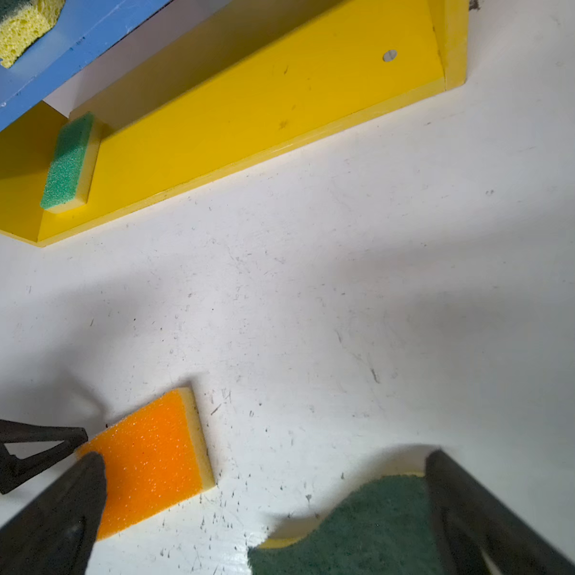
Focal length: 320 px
<question>If the image is covered over from the top downward, is the green-topped sponge at 80,134 hidden before the orange-topped sponge at 153,448?</question>
<answer>yes</answer>
<question>In the OpenGL convention, where the camera looks down the negative z axis, which object has a z value nearer to zero, the green-topped sponge at 80,134 or the orange-topped sponge at 153,448?</question>
<answer>the orange-topped sponge</answer>
<question>Of the orange-topped sponge at 153,448 and the green-topped sponge at 80,134, is the orange-topped sponge at 153,448 the one that isn't nearer the camera?</question>
<answer>no</answer>
<question>If y coordinates were measured upward from the bottom edge of the photo, which of the orange-topped sponge at 153,448 or the green-topped sponge at 80,134 would have the larger y?</question>
<answer>the green-topped sponge</answer>
